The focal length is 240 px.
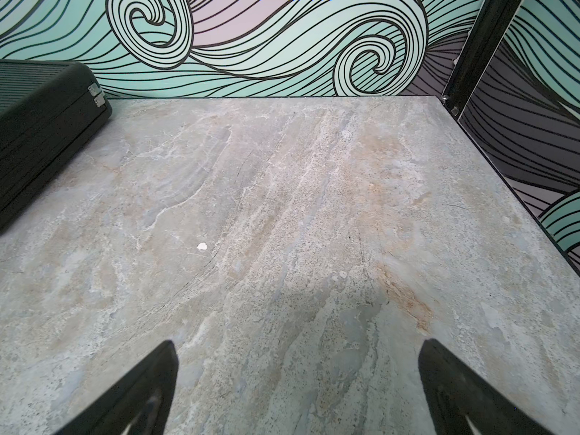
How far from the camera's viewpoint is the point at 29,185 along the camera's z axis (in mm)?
239

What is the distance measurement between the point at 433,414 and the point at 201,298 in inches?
6.22

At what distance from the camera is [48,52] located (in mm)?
372

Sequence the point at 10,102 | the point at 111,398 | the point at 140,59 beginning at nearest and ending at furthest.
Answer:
the point at 111,398, the point at 10,102, the point at 140,59

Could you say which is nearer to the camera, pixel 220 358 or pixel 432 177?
pixel 220 358

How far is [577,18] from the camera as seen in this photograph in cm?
25.2

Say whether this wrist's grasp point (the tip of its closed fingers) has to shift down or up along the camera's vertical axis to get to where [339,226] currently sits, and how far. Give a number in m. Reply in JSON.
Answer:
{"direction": "up", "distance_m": 0.042}

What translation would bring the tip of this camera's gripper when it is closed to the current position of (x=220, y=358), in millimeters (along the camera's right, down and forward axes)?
(-48, 38, 69)

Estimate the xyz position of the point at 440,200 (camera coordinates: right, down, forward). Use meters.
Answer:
(0.160, -0.017, 0.258)

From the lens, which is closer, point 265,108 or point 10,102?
point 10,102

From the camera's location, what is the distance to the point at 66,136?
27.3 cm

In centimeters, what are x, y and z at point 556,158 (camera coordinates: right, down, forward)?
(30.8, -6.4, 27.7)

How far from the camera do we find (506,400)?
0.212ft

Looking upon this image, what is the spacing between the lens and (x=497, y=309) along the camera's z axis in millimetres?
188

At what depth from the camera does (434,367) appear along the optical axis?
3.32 inches

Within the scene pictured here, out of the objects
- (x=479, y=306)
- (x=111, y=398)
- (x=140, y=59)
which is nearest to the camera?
(x=111, y=398)

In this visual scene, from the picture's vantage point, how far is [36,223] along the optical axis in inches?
8.94

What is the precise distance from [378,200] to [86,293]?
269 millimetres

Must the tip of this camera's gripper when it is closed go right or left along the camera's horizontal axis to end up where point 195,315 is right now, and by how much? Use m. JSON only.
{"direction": "left", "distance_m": 0.071}

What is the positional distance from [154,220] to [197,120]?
0.169 m

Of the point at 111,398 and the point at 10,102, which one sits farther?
the point at 10,102

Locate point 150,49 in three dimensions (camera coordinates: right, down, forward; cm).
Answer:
(-21.2, -23.8, 37.1)

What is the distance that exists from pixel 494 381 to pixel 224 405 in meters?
0.174

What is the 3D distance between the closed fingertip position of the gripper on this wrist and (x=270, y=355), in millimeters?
81

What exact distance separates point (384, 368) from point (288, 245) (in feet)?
0.363

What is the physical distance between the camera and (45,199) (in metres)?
0.244

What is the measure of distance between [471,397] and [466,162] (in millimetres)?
308
